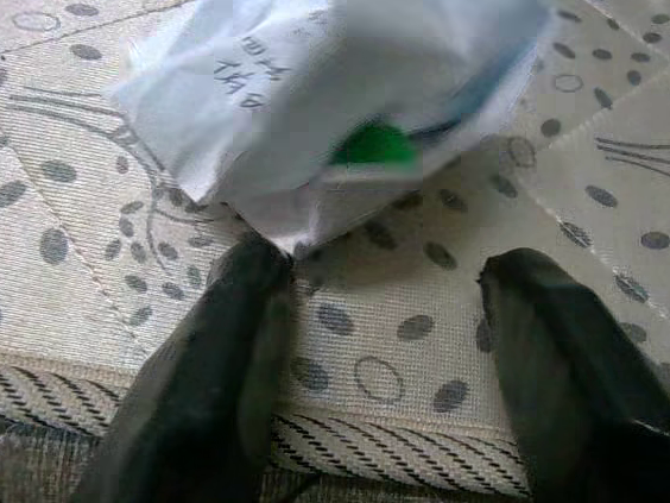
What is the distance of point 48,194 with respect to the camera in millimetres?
100

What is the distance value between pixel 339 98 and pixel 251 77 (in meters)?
0.017

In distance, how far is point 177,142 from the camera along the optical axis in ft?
0.329

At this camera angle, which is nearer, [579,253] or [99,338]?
[99,338]

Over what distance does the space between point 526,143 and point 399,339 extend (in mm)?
70

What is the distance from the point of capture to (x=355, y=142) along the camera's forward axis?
0.100m

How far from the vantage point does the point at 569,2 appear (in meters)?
0.170

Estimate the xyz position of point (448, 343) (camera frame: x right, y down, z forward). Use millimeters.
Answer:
(23, 18, 98)

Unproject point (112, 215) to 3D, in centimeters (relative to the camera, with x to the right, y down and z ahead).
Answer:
(-4.6, -0.7, 10.1)

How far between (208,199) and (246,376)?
0.151ft

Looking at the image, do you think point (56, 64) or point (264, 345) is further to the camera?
point (56, 64)

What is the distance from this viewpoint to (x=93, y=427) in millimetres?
80

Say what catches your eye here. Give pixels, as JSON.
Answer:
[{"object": "wrapper", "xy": [322, 92]}]

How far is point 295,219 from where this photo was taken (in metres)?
0.103

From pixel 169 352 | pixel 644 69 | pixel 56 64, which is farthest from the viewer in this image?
pixel 644 69

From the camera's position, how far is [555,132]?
135 millimetres

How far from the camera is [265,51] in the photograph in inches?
3.42
